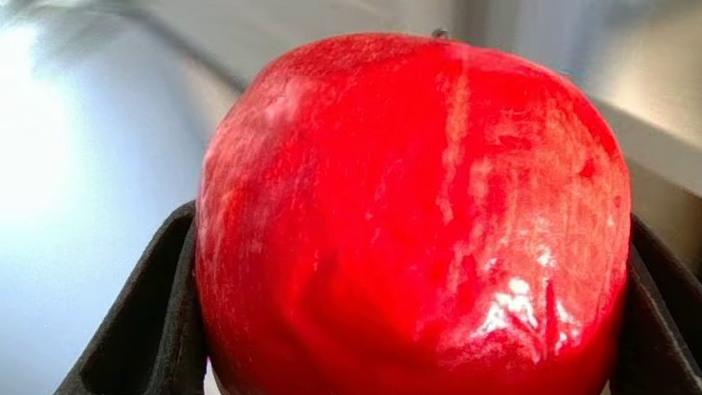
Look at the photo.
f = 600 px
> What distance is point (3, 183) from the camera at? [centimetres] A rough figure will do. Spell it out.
Seventy-one centimetres.
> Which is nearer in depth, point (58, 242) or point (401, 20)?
Point (401, 20).
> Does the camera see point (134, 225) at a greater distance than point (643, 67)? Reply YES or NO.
YES.
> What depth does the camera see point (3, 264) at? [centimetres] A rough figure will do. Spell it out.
Seventy-six centimetres.
